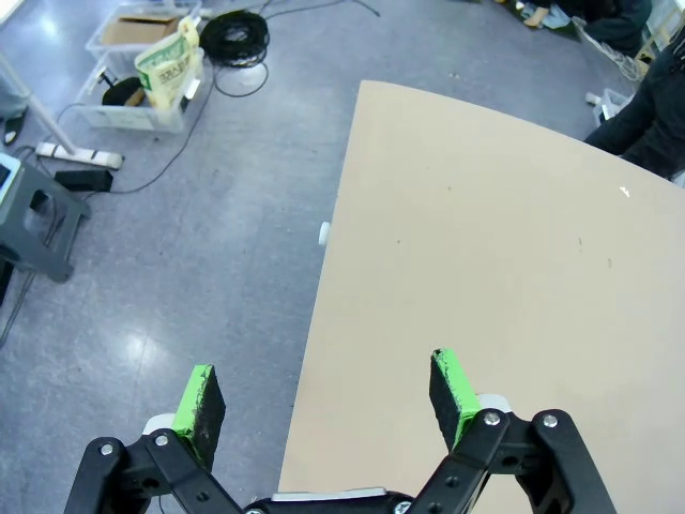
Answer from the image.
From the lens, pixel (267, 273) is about 1.3 metres away.
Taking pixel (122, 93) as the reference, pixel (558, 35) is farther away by 0.5 metres.
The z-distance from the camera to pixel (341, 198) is 0.4 metres.
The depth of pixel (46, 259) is 1.1 metres.
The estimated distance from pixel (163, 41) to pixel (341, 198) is 1.2 metres.
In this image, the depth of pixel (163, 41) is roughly 1.2 metres.
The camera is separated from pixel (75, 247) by 1.3 metres.
